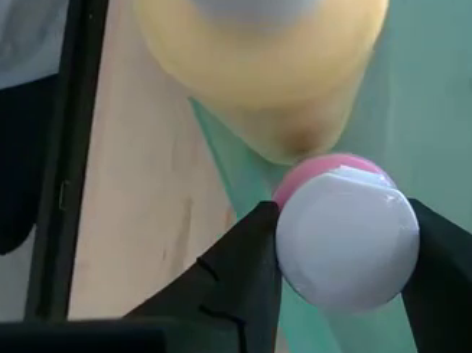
> Relative to the photo, should the small pink bottle at (316, 177) be pushed down or up so it arrives at the white cap at (347, 239)?
down
> Is the small pink bottle at (316, 177) broader than 1.7 inches? Write 1 for yes and 0 for no.
0
> To sit in the horizontal centre of the image, should the white cap at (347, 239) move right or left?
left
